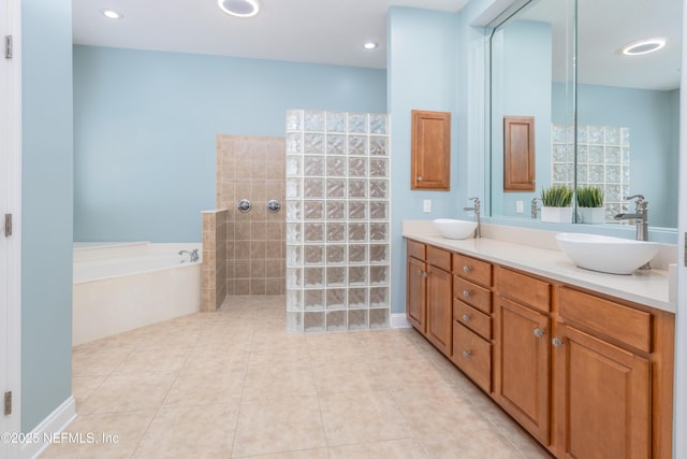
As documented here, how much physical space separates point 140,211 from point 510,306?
13.0ft

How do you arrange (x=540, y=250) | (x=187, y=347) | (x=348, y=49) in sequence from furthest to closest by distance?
(x=348, y=49), (x=187, y=347), (x=540, y=250)

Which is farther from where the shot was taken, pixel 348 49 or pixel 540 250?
pixel 348 49

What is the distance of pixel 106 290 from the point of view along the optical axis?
2.84 meters

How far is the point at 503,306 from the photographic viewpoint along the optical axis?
5.50 feet

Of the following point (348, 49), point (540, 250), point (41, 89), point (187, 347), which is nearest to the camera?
point (41, 89)

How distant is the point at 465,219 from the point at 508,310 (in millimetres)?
1484

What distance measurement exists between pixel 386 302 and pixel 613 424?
6.79 ft

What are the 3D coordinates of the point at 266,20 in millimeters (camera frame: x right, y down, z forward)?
(-717, -1944, 3287)

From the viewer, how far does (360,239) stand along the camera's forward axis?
120 inches

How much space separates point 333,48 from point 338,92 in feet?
1.91

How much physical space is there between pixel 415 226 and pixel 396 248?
0.85ft

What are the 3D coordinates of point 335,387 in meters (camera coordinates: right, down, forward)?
(-0.05, 0.92, 2.06)

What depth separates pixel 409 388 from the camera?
6.70 feet

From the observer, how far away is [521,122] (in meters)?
2.53

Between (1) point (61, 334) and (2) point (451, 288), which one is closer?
(1) point (61, 334)

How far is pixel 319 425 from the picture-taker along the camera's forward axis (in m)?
1.69

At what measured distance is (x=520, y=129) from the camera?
2.54m

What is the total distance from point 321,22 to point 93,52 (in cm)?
261

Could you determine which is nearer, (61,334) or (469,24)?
(61,334)

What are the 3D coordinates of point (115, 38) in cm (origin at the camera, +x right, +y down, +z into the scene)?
(-239, -200, 369)

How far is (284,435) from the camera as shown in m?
1.61

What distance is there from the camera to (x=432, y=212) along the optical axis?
123 inches
